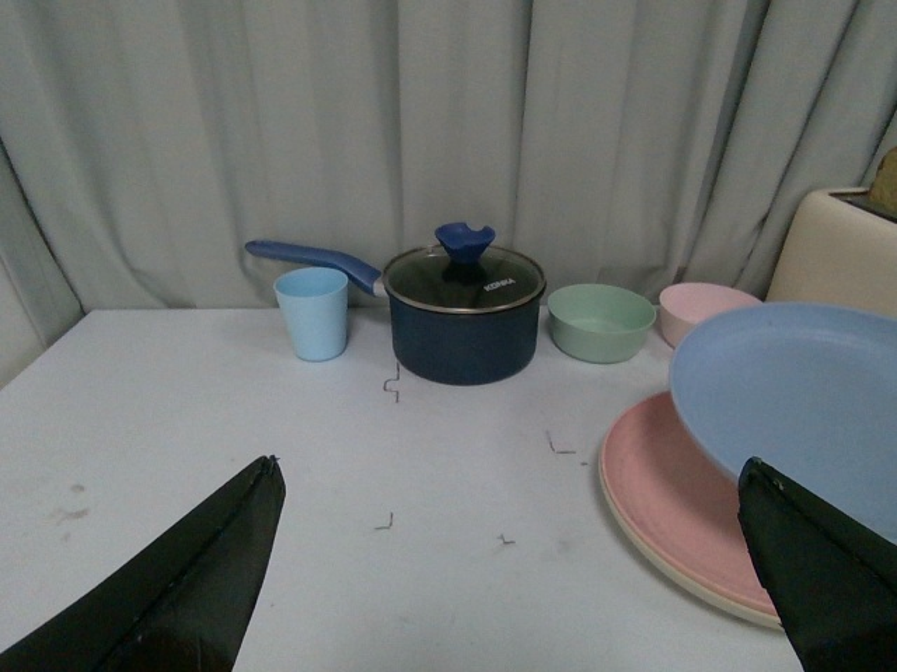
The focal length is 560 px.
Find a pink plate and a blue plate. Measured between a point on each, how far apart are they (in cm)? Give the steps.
Pink plate: pixel (674, 504), depth ≈ 42.3 cm
Blue plate: pixel (786, 384), depth ≈ 42.3 cm
Offset in the image plane ≈ 12.6 cm
Depth offset = 42.3 - 42.3 = 0.0 cm
Total distance = √(offset in the image plane² + depth offset²) = √(12.6² + 0.0²) = 12.6 cm
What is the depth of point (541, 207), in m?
0.629
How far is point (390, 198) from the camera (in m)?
0.624
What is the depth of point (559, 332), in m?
0.624
